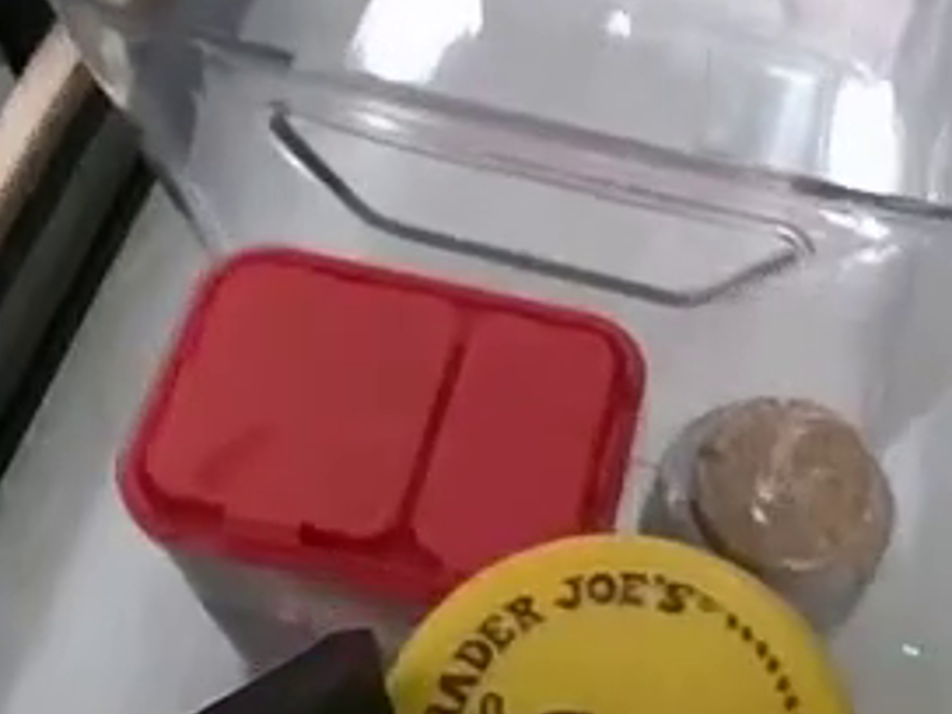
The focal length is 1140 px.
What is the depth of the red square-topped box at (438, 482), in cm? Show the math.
Physical size ~ 6.3 cm
Edges: (142, 417), (610, 521)
Size in the image = sqrt((610 - 142)**2 + (521 - 417)**2) = 479 px
Depth = focal length * physical size / size in the image = 1140 * 6.3 / 479 = 15.0 cm
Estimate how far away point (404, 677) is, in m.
0.112
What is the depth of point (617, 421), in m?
0.151
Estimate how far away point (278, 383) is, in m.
0.150
